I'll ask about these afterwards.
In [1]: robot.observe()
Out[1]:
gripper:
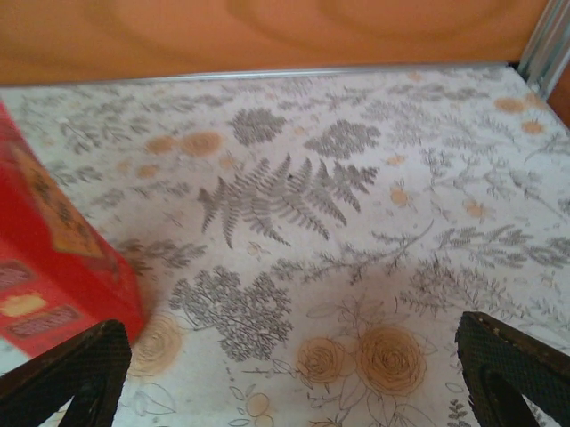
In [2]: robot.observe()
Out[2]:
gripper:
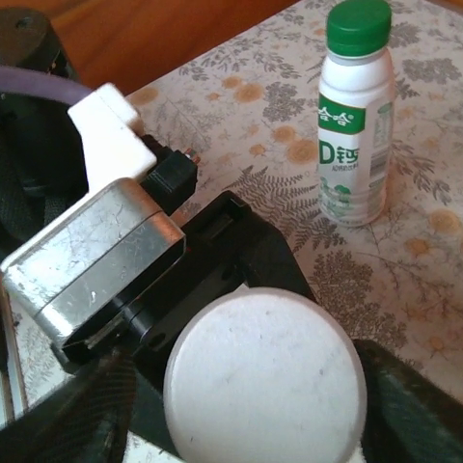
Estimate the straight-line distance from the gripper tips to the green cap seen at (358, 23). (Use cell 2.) I'd put it at 22 centimeters.
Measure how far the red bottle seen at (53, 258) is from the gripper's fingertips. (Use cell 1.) 11 centimeters, roughly.
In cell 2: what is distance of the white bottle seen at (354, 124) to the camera About 27 centimeters from the camera.
